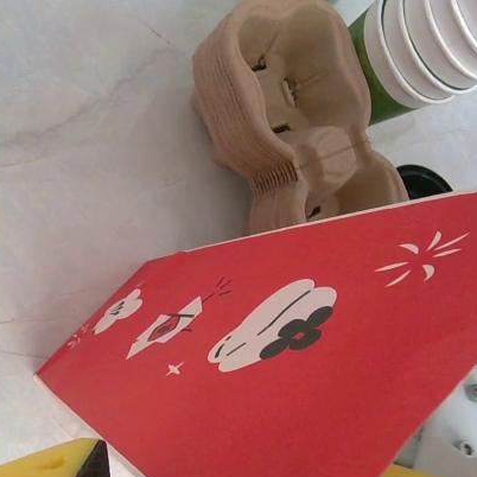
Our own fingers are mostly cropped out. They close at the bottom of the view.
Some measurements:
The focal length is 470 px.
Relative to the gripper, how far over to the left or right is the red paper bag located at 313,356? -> Right: 0.9 inches
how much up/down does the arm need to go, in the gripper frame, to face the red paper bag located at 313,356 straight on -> Up: 0.8 inches
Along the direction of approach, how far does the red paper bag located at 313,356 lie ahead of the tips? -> Approximately 0.2 inches
